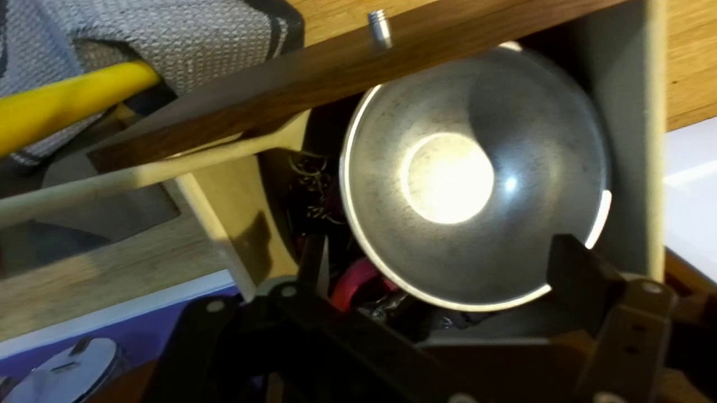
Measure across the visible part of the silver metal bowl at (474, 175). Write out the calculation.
Physical span ≈ 18.9 cm
Edges: (350, 224), (605, 146)
Span in pixels = √((605 − 350)² + (224 − 146)²) = 267 px
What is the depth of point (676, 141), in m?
1.250
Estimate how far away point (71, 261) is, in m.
1.318
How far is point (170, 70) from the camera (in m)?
0.909
